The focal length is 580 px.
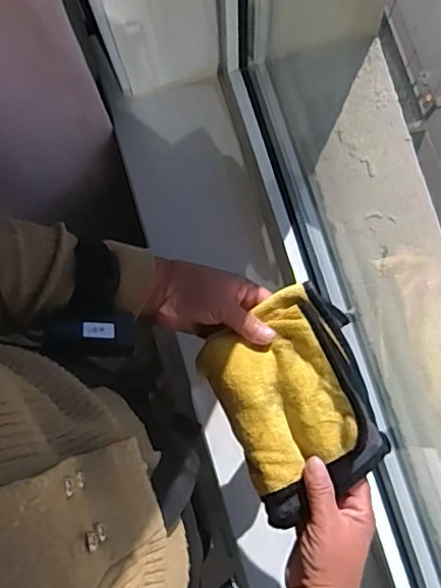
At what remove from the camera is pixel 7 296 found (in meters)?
0.425

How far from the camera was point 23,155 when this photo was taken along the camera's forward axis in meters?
0.724

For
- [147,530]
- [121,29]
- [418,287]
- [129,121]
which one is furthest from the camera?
[129,121]

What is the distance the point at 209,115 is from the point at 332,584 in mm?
513

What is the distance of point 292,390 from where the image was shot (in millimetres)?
482

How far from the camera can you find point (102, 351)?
0.452 meters

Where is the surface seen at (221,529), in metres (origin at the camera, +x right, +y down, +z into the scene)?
(0.002, 0.325, 0.791)

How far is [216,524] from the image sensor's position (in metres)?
0.798

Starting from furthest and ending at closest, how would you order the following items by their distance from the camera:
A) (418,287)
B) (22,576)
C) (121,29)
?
(121,29) > (418,287) > (22,576)

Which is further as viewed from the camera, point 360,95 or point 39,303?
point 360,95

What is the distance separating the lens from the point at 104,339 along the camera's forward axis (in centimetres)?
44.9

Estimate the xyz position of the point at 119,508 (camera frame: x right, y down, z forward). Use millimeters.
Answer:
(-54, 114, 308)

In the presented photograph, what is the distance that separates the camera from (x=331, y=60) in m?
0.708

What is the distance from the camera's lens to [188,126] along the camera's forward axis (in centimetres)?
69.8

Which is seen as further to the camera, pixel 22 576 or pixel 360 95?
pixel 360 95

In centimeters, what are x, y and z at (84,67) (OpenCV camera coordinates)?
(-15.0, -24.9, 64.4)

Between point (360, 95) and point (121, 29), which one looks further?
point (360, 95)

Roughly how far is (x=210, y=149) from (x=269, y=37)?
0.139m

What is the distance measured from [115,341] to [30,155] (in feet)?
1.228

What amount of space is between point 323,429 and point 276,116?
373mm

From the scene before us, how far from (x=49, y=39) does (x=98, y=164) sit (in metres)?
0.168

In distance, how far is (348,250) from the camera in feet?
2.181

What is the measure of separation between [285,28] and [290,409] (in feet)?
1.391
